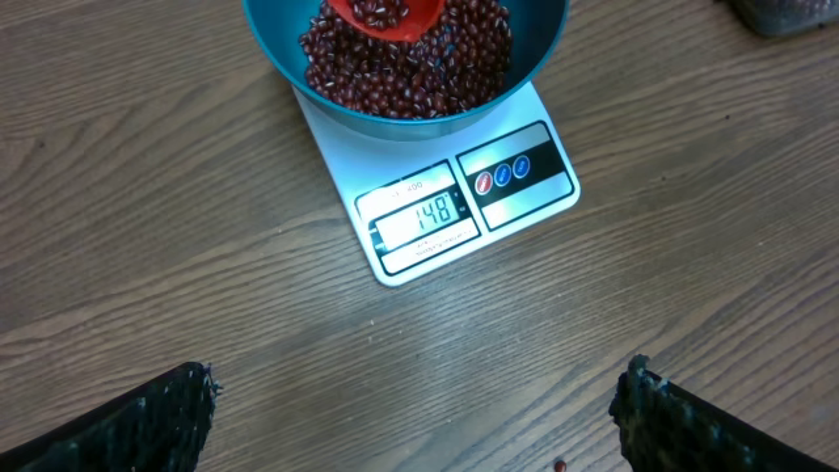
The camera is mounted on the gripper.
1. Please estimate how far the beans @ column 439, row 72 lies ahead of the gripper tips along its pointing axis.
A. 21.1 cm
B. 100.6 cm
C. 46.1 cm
A.
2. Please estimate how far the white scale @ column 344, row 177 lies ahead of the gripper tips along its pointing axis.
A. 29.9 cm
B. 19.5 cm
B.
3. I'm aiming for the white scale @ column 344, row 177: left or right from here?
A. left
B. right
A.
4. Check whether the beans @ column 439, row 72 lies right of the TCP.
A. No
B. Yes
B.
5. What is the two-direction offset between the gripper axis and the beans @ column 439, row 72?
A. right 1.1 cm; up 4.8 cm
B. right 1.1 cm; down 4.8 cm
A.
